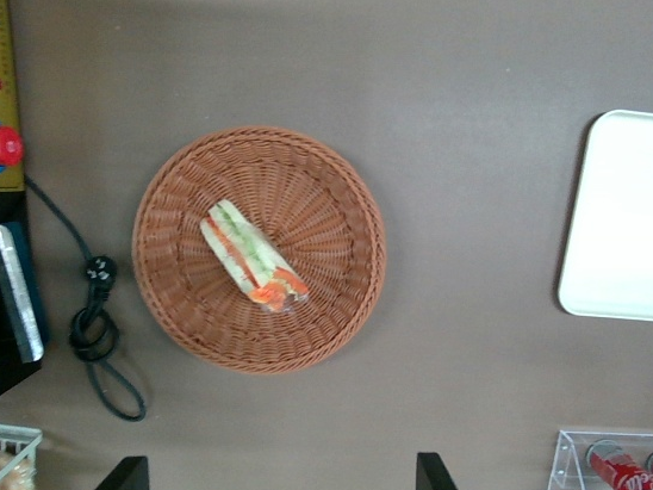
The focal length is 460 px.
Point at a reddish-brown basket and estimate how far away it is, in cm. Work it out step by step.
Location: (296, 190)
Edge pixels: (145, 192), (373, 306)
Size in pixels = sqrt((373 - 145)^2 + (306 - 192)^2) = 255 px
Physical size: about 29.8 cm
Distance = focal length * physical size / size in pixels = 460 * 29.8 / 255 = 53.8 cm
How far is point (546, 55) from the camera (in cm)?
56.0
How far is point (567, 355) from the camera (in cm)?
63.3
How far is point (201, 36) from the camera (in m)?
0.538
